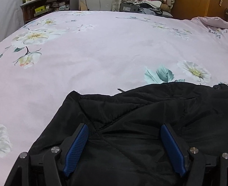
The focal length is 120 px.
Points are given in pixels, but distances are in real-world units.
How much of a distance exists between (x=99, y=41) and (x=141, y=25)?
302mm

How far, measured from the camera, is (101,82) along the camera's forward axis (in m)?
0.21

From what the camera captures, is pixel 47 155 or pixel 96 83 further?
pixel 96 83

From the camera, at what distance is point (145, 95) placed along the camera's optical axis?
149mm

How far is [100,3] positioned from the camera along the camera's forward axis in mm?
1414

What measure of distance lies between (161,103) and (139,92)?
3.3 centimetres

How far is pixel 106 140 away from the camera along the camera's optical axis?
0.12 meters

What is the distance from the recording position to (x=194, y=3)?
35.81 inches

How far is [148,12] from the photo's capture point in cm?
120.2

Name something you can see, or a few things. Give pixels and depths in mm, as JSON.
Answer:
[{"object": "pink floral bedspread", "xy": [105, 52], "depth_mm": 284}]

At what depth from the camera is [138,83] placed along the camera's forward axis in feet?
0.72

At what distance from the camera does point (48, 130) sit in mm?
115

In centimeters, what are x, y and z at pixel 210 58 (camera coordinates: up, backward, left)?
(13.3, -34.3, -37.3)

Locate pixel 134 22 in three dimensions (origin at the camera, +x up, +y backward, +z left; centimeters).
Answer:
(37.1, -54.9, -10.4)

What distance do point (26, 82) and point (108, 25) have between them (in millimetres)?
400

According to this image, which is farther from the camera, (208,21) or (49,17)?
(208,21)

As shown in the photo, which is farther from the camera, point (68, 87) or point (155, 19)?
point (155, 19)

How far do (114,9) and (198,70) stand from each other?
5.121ft
